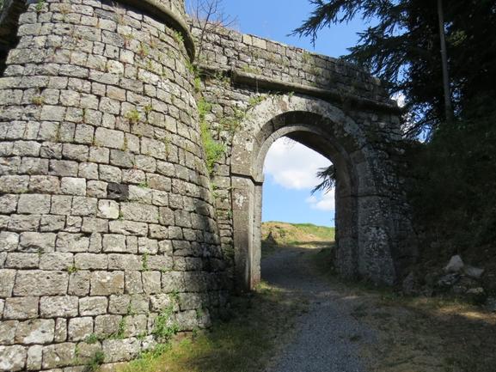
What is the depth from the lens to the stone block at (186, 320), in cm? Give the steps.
Edge pixels: (175, 319), (197, 319)
Real size parallel to the image plane ≈ 26.9 cm
Size in the image = 197 − 175 = 22 px
Focal length ≈ 350 px
Depth = focal length × real size ÷ size in the image = 350 × 26.9 ÷ 22 = 428.0 cm
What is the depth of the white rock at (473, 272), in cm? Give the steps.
Edge pixels: (464, 269), (482, 274)
Real size parallel to the image plane ≈ 32.4 cm
Size in the image = √((482 − 464)² + (274 − 269)²) = 19 px
Depth = focal length × real size ÷ size in the image = 350 × 32.4 ÷ 19 = 596.8 cm
